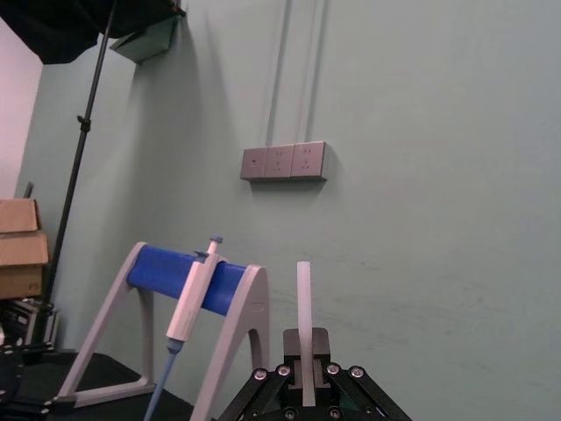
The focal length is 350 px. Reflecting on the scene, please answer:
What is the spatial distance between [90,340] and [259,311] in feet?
1.03

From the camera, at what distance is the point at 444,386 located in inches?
24.63

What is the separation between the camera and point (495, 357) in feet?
1.93

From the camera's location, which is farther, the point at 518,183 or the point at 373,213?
the point at 373,213

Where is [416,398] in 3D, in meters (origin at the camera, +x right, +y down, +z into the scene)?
(0.252, 0.346, 0.649)

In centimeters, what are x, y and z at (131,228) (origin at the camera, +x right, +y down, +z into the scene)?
(-59.0, 4.8, 133.6)

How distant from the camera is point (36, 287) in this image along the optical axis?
163.9 centimetres

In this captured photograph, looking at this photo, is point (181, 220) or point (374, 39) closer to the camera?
point (374, 39)

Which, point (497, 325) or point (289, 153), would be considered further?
point (289, 153)

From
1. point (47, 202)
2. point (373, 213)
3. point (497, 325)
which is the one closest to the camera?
point (497, 325)

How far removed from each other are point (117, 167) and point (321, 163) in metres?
1.04

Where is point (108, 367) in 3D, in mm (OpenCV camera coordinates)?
(-375, 322, 729)

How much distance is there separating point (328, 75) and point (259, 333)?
2.310 ft

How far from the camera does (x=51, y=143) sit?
2047 millimetres

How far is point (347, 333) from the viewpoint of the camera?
75.3cm

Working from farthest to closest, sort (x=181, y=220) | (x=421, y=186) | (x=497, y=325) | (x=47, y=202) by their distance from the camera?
(x=47, y=202) > (x=181, y=220) > (x=421, y=186) > (x=497, y=325)

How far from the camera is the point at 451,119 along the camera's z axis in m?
0.70

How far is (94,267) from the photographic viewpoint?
57.42 inches

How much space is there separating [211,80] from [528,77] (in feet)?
3.04

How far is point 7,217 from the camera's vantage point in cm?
157.0

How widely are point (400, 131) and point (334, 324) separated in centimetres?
45.5

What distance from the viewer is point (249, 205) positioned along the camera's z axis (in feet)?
3.25

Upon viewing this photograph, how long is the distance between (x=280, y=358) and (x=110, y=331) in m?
0.82
